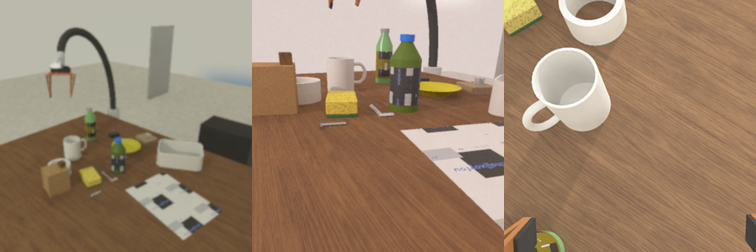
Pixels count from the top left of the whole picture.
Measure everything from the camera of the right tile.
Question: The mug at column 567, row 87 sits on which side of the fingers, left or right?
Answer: Left.

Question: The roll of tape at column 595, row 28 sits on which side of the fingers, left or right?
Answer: Left.

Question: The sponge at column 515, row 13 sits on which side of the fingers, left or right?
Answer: Left.

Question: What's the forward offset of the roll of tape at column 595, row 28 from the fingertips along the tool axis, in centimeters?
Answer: 29.3 cm.

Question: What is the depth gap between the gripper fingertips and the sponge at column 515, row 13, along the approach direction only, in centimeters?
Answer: 32.2 cm.

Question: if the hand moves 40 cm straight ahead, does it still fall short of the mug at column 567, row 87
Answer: No.

